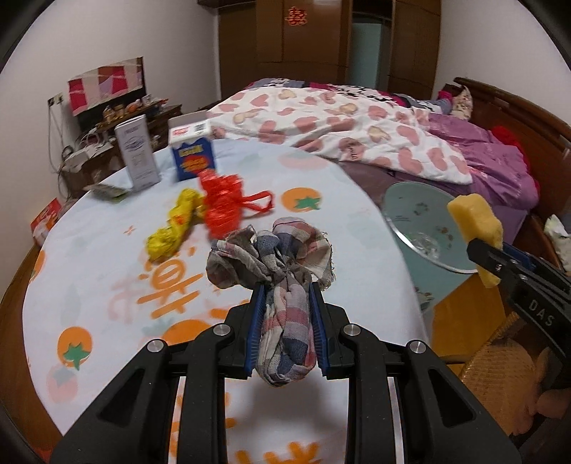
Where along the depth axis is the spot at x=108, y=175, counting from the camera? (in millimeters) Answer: 1323 mm
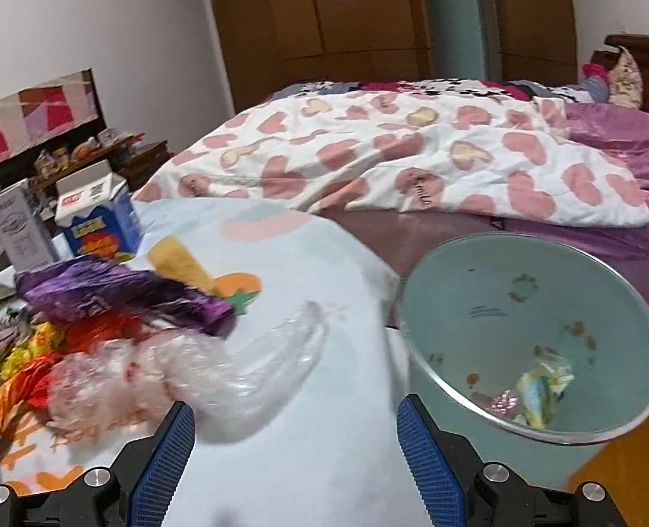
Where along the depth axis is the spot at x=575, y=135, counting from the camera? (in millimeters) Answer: 927 mm
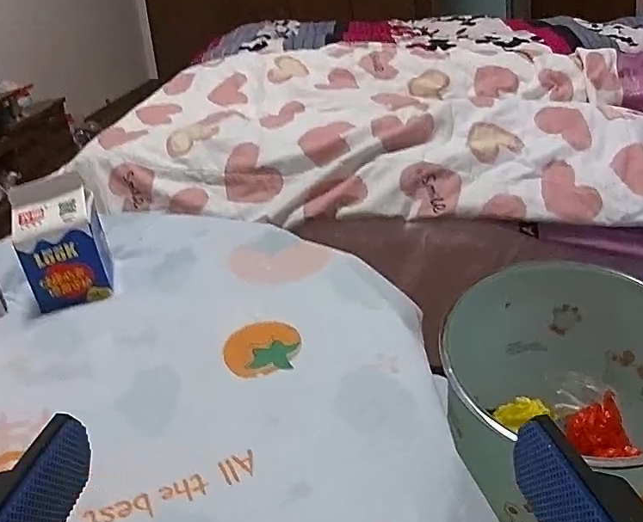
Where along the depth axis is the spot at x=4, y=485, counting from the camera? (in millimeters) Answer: 74 mm
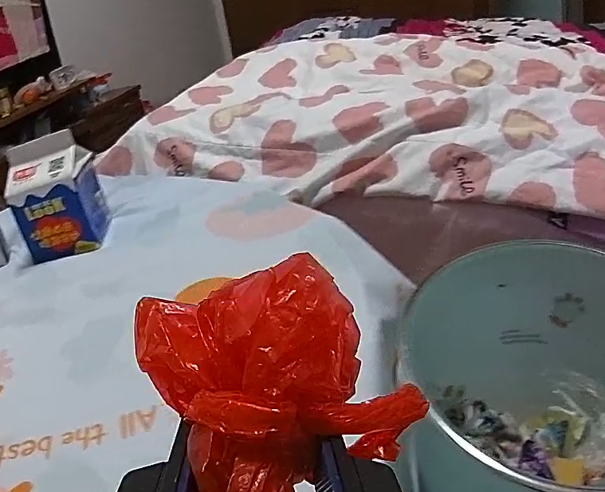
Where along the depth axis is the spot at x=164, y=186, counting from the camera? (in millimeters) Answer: 510 mm
